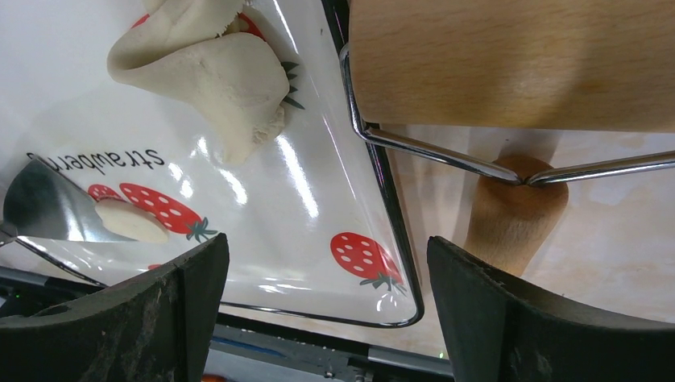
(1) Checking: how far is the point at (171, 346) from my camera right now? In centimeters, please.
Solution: 9.4cm
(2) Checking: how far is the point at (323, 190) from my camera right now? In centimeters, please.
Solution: 17.1cm
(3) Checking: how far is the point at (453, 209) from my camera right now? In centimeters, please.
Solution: 16.2cm
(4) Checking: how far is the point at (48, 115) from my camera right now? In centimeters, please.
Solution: 17.9cm
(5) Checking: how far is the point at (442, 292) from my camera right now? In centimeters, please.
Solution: 12.8cm
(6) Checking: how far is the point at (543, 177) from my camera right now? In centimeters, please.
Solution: 11.3cm
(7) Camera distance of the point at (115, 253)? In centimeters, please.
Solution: 30.8cm
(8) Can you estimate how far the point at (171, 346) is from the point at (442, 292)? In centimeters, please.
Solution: 9.1cm
